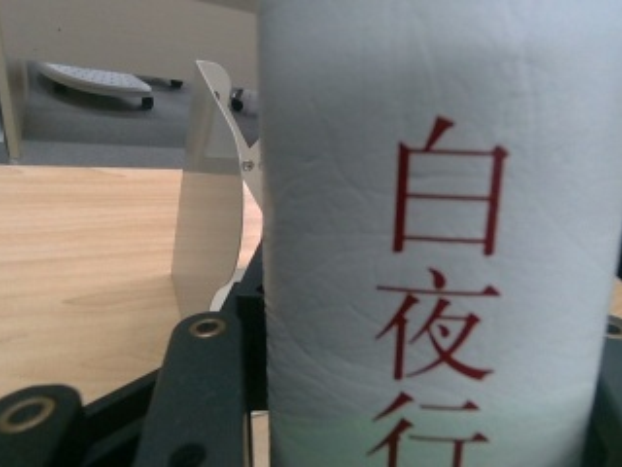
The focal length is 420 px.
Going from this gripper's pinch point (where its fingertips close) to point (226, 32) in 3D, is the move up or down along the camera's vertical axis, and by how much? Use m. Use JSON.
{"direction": "up", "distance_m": 0.614}

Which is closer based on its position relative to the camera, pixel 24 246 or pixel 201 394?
pixel 201 394

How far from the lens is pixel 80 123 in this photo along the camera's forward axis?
1.546m

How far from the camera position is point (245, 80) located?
1.394 metres

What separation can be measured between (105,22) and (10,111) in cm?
39.4

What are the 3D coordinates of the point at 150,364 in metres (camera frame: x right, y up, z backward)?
(-0.104, -0.085, -0.280)

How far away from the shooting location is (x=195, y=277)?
287 millimetres

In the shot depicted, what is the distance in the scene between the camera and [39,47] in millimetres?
1187

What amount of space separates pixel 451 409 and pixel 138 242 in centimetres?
35.2

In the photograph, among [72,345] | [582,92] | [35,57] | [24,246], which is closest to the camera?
[582,92]

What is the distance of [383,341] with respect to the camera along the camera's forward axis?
0.056 m

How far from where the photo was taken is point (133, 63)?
1.269 meters

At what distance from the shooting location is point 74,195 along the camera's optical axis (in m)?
0.394

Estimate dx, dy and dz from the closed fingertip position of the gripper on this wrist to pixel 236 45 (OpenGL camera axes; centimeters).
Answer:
(-24.5, 58.8, -120.5)

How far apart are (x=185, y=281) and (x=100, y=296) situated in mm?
63

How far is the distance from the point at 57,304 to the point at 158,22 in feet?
3.797

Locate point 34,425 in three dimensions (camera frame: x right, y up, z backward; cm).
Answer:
(-3.7, -2.6, -5.9)

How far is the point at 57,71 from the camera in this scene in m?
1.495

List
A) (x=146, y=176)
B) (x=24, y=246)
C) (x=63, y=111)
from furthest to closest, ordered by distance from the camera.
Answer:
(x=63, y=111)
(x=146, y=176)
(x=24, y=246)

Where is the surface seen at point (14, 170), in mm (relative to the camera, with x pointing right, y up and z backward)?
(-269, 58, -399)

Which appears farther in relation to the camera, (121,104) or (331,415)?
(121,104)

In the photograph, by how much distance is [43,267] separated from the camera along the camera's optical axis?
32.1 cm

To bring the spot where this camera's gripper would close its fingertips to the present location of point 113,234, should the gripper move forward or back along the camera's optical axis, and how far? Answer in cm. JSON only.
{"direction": "forward", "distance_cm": 25.4}

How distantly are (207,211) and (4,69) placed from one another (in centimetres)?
129.5

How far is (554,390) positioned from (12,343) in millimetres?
306

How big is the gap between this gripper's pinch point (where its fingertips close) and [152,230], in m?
0.314

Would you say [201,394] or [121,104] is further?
[121,104]
